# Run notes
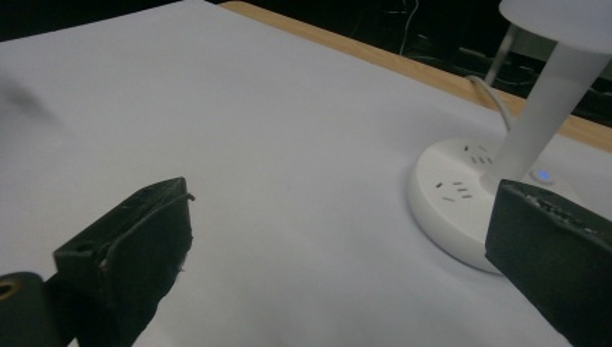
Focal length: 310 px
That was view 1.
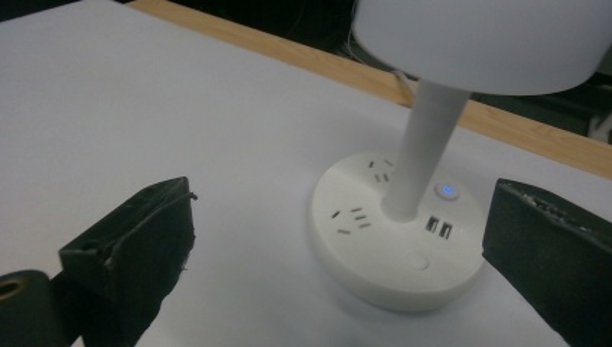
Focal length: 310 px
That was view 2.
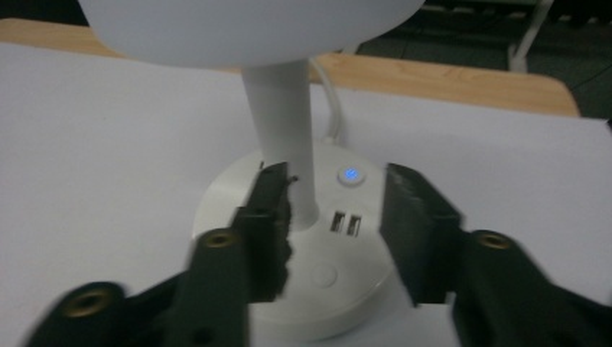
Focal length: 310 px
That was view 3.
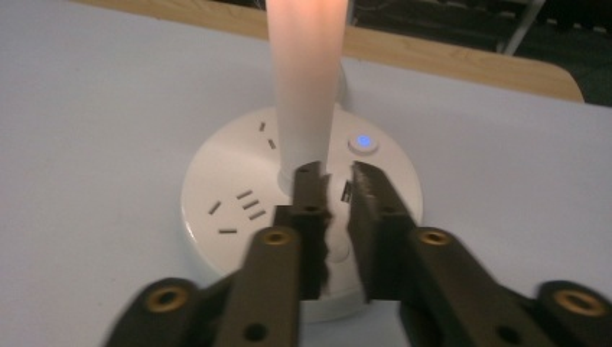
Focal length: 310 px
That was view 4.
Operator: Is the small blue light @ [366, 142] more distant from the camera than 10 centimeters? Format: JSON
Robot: {"estimate": true}
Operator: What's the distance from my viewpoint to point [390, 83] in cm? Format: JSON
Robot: {"estimate_cm": 25.4}
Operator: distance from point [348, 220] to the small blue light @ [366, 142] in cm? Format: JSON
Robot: {"estimate_cm": 6.1}
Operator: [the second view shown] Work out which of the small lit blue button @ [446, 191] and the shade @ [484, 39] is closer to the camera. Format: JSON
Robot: {"estimate": "shade"}
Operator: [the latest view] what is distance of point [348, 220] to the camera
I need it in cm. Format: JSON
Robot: {"estimate_cm": 11.8}
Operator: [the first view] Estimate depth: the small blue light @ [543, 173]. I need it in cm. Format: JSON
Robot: {"estimate_cm": 23.3}
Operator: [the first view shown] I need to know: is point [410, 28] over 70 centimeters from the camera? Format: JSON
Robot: {"estimate": true}
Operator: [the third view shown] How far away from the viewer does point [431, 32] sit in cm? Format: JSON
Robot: {"estimate_cm": 156.3}
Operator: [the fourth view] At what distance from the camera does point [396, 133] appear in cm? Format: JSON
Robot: {"estimate_cm": 21.8}
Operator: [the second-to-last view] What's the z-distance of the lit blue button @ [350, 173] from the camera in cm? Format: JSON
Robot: {"estimate_cm": 18.5}
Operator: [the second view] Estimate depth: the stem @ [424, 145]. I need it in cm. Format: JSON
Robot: {"estimate_cm": 15.8}
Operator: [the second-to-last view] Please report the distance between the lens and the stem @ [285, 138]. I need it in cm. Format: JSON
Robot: {"estimate_cm": 12.0}
